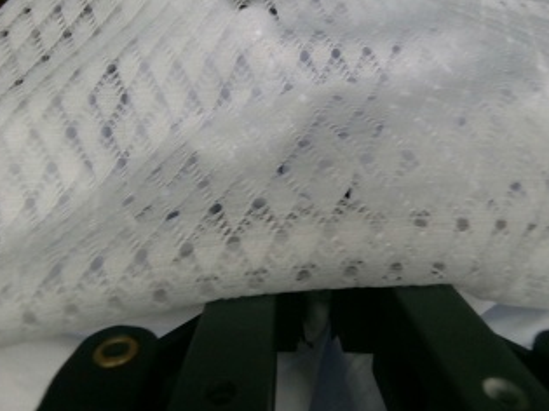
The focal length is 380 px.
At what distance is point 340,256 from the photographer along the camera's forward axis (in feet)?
0.25

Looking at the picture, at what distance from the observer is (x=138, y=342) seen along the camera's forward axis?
62 millimetres

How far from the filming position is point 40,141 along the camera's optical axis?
109 mm

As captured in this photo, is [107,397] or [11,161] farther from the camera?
[11,161]

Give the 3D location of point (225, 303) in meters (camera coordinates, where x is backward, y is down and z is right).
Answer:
(-0.072, 0.019, -0.009)

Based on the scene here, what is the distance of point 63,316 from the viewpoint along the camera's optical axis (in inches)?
3.08

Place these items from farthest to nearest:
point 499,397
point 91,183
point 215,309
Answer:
point 91,183
point 215,309
point 499,397

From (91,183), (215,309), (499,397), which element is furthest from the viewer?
(91,183)

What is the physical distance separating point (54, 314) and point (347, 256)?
61 mm

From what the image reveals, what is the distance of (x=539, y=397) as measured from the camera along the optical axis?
4.7 cm

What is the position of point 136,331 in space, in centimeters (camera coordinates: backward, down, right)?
(-6.4, 2.1, -2.3)

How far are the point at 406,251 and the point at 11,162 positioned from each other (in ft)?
0.35

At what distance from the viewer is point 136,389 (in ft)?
0.17

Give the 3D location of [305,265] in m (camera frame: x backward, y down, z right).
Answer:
(-0.075, 0.012, 0.006)

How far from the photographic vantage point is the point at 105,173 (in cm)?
10.5

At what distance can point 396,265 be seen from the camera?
2.99 inches

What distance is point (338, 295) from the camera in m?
0.08

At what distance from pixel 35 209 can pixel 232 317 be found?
69 millimetres

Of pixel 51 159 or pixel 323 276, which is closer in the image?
pixel 323 276

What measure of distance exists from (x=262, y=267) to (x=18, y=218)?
0.07 metres

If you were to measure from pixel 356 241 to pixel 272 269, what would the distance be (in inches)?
0.69

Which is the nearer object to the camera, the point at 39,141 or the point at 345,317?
the point at 345,317
